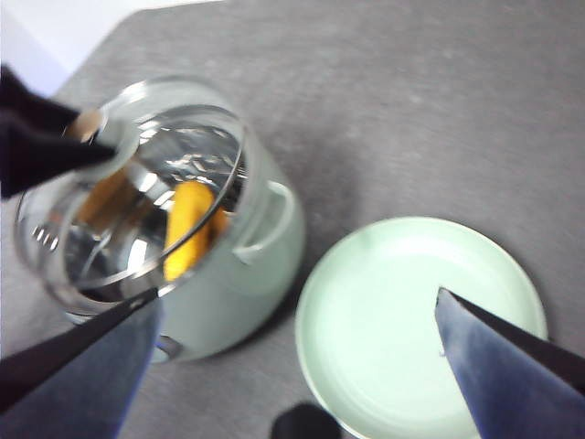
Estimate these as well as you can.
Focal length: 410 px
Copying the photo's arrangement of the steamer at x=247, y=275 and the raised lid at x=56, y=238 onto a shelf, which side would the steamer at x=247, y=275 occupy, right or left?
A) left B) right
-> B
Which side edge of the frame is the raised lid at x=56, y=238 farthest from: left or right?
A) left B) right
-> B
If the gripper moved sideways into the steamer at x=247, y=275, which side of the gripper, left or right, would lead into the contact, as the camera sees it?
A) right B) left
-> B
